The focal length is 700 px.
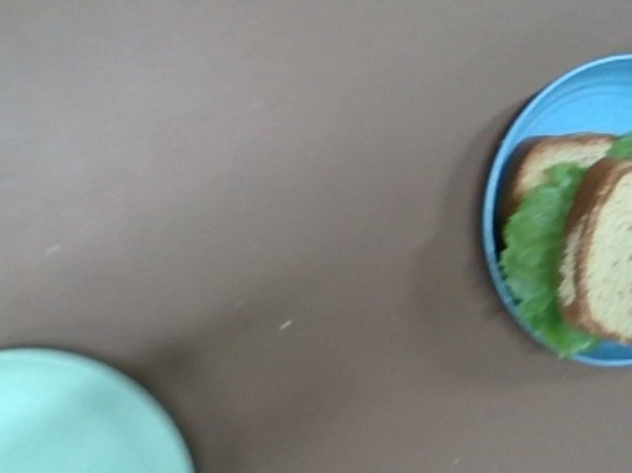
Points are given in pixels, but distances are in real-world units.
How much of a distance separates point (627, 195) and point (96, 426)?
334mm

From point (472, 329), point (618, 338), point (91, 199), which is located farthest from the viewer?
point (472, 329)

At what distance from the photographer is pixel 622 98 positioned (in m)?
0.48

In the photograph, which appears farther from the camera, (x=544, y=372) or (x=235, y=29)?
(x=544, y=372)

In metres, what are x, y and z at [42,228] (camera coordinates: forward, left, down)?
(0.395, 0.160, -0.005)

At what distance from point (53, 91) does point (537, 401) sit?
0.38 m

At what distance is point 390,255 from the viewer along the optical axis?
1.500 feet

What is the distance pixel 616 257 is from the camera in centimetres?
42.2

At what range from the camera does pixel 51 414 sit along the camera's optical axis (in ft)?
1.29

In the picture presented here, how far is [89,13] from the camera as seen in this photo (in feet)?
1.30

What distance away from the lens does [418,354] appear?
1.533 feet

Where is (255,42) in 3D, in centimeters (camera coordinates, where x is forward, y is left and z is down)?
(42.4, 3.7, -11.5)

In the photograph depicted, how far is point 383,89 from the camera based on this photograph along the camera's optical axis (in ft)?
1.47

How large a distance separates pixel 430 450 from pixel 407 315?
0.10m

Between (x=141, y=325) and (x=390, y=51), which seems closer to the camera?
(x=141, y=325)

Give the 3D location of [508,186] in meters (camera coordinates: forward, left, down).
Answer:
(0.459, -0.119, -0.030)

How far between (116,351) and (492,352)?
249 millimetres

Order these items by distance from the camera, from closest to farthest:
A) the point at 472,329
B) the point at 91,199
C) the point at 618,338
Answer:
the point at 91,199 < the point at 618,338 < the point at 472,329

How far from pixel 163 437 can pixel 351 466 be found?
0.433 feet

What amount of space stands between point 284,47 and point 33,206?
0.18 metres

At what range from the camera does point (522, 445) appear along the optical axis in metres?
0.49

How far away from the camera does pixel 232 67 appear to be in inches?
16.58
